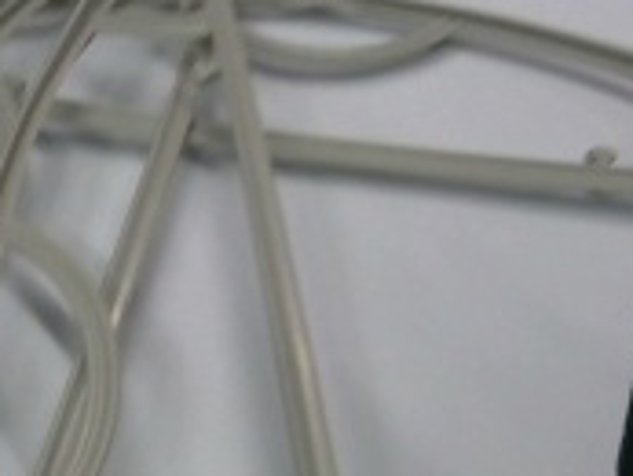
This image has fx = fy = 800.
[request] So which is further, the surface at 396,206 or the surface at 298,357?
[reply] surface at 396,206
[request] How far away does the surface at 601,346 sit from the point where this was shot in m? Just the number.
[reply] 0.264
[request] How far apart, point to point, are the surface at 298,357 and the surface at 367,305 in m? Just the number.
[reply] 0.032
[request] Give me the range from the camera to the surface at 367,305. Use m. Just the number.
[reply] 0.269
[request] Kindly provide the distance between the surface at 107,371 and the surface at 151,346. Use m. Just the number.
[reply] 0.019
